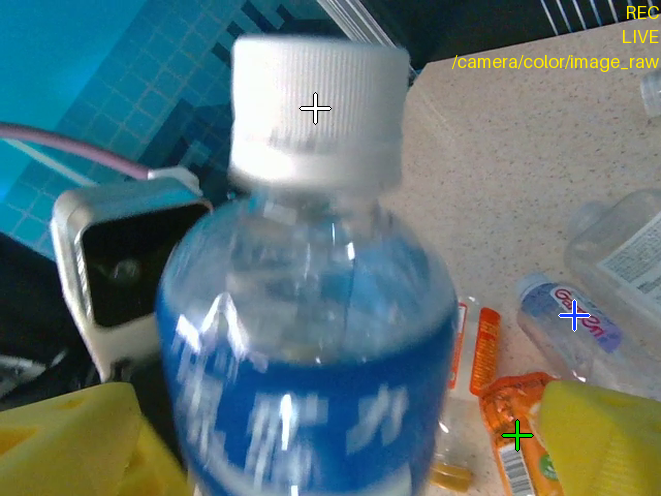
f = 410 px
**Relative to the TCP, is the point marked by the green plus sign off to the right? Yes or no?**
yes

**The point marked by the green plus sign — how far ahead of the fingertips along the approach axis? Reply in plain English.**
Around 12.0cm to go.

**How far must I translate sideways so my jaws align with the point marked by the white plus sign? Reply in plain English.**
0.4cm left, roughly.

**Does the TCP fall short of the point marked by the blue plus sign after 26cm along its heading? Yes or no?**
no

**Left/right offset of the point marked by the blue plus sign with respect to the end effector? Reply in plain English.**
Close to 17.4cm right.

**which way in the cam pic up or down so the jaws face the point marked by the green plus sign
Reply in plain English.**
Down from the camera's view.

